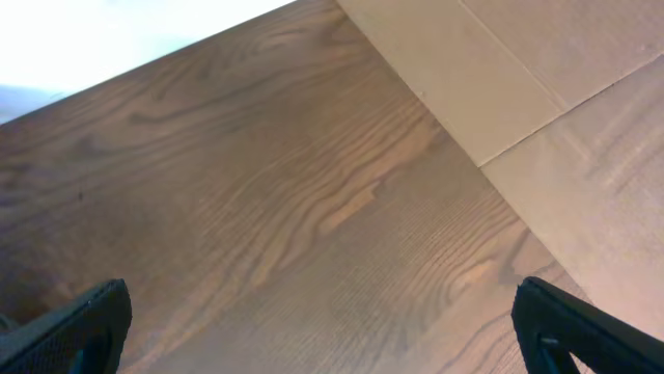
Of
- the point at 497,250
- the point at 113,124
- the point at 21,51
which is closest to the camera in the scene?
the point at 21,51

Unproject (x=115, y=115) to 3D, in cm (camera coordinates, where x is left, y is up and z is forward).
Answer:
(28.9, 9.4, 45.2)

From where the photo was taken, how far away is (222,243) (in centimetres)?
42.6

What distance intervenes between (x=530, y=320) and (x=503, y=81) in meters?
0.413

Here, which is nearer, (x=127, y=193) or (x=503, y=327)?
(x=127, y=193)

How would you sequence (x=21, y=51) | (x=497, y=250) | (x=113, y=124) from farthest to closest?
(x=497, y=250)
(x=113, y=124)
(x=21, y=51)

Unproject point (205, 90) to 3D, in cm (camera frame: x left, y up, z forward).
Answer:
(17.9, 13.8, 48.9)

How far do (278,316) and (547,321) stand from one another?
372 mm

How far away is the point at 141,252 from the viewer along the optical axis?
0.404 meters

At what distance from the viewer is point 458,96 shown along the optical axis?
49.5 cm

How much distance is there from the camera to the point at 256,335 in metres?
0.400

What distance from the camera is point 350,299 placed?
434 millimetres

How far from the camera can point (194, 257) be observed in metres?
0.415

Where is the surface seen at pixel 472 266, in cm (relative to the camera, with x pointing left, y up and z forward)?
(-20.6, -11.6, 48.1)

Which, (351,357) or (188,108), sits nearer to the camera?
(351,357)

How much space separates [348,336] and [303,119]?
1.000 feet

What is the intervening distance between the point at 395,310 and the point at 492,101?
1.009 ft

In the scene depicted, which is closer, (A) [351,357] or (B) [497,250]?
(A) [351,357]

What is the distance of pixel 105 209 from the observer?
412 millimetres

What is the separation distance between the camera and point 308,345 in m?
0.407

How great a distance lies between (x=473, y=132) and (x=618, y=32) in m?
0.212

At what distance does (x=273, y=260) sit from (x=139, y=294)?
159 mm

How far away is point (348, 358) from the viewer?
0.410 m
